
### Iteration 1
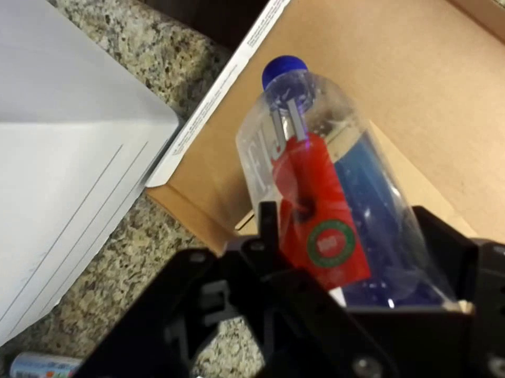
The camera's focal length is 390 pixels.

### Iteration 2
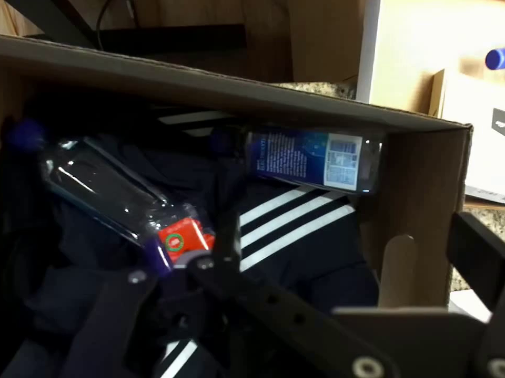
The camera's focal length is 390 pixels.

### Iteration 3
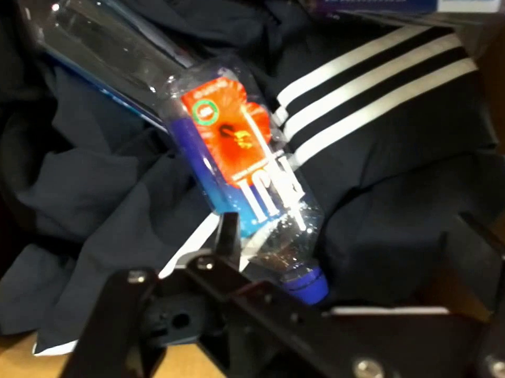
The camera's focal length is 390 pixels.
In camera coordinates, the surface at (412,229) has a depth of 24.2 centimeters.
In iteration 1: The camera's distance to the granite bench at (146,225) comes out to 44.5 centimeters.
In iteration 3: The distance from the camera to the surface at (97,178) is 26.1 centimeters.
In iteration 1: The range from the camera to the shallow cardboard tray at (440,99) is 35.5 centimeters.
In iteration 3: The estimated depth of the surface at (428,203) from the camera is 24.0 centimeters.
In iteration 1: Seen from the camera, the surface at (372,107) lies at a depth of 37.0 centimeters.
